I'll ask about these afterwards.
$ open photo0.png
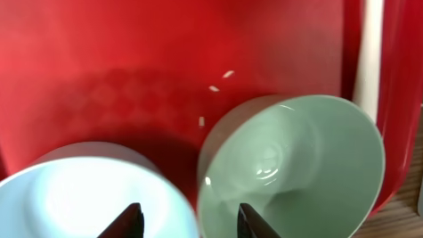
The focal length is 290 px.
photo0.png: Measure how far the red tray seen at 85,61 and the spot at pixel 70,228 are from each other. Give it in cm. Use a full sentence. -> The actual distance between the red tray seen at 85,61 and the spot at pixel 70,228 is close to 11.1 centimetres.
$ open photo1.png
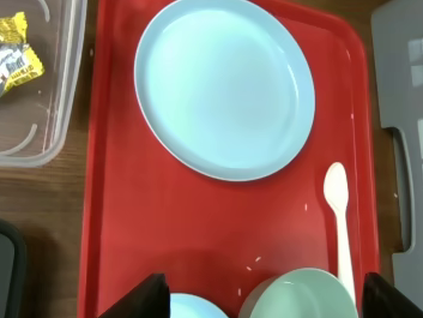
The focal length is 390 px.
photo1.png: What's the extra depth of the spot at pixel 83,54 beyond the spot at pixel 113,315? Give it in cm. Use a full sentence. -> Measured from the camera, the spot at pixel 83,54 sits behind the spot at pixel 113,315 by 27.2 centimetres.
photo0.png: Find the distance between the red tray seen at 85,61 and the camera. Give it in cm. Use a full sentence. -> The camera is separated from the red tray seen at 85,61 by 15.7 centimetres.
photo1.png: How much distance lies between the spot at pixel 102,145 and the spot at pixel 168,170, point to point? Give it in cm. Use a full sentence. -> The straight-line distance between the spot at pixel 102,145 and the spot at pixel 168,170 is 5.9 centimetres.
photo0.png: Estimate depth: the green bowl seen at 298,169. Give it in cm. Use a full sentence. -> From the lens, the green bowl seen at 298,169 is about 21.9 centimetres away.
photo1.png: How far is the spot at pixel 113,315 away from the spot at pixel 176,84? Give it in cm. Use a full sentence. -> As the crow flies, the spot at pixel 113,315 to the spot at pixel 176,84 is 31.0 centimetres.
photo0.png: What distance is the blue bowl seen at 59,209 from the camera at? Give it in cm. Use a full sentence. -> The blue bowl seen at 59,209 sits 17.9 centimetres from the camera.
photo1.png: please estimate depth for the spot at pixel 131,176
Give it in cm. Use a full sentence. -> The spot at pixel 131,176 appears at a camera distance of 34.4 centimetres.
